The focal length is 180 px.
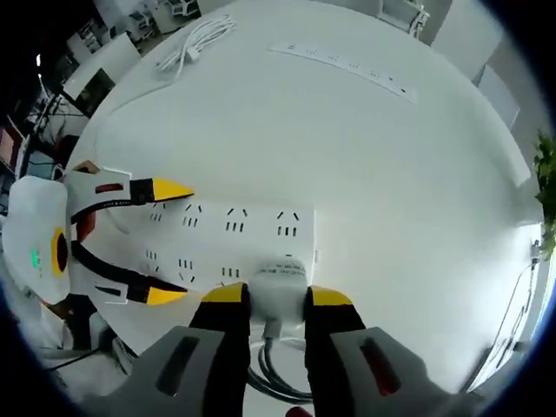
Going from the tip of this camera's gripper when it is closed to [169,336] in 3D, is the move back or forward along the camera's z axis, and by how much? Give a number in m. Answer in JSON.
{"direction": "back", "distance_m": 0.079}

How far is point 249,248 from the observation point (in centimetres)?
15.4

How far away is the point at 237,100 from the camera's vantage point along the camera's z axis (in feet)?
0.744

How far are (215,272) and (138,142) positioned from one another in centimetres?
25.0

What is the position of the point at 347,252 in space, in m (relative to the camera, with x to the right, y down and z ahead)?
(0.072, 0.046, 0.178)

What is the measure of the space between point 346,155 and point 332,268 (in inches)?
5.14

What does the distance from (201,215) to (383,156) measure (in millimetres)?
222

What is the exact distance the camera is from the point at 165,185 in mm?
148

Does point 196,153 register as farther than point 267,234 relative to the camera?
Yes

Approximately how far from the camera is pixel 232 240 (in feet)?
0.515

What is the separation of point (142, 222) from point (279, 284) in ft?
0.554

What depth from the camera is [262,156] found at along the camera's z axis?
0.205m

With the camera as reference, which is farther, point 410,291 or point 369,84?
point 369,84

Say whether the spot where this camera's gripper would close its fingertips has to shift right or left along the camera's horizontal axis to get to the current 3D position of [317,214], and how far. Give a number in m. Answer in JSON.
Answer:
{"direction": "right", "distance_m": 0.030}

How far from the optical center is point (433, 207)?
0.601ft

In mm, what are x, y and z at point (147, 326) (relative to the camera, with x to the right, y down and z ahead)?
(-178, 160, 163)

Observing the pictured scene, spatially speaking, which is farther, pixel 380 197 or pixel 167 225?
pixel 380 197

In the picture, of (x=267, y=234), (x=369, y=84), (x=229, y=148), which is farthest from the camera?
(x=369, y=84)

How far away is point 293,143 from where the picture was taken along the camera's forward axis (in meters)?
0.207

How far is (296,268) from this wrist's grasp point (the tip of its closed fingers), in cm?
1.6

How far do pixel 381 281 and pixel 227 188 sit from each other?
0.662 feet

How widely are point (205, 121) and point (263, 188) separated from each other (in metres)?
0.133

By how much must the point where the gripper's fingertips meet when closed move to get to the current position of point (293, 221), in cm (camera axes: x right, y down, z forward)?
(0.2, -4.3, 3.4)

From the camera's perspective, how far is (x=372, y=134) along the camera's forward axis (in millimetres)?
208

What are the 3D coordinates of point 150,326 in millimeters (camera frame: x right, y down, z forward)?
(-170, 158, 163)

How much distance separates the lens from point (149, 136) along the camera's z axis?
0.734 ft

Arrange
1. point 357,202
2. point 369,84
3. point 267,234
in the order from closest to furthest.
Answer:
point 267,234 → point 357,202 → point 369,84
